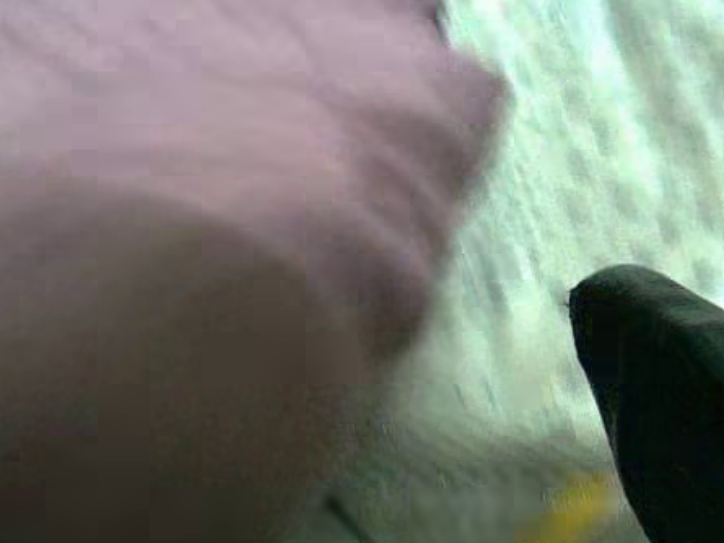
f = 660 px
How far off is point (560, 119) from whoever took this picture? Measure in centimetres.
Somewhere near 20.2 cm.
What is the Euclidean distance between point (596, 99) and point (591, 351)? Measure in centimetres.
They're about 13.3 cm apart.
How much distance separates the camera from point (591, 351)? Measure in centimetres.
About 10.1 cm from the camera.
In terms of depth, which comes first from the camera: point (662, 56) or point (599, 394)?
Point (599, 394) sits closer.
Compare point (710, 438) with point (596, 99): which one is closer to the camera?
That would be point (710, 438).
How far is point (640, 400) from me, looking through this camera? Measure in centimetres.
Roughly 8.7 cm from the viewpoint.
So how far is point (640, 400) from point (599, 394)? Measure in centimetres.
roughly 1.2 cm
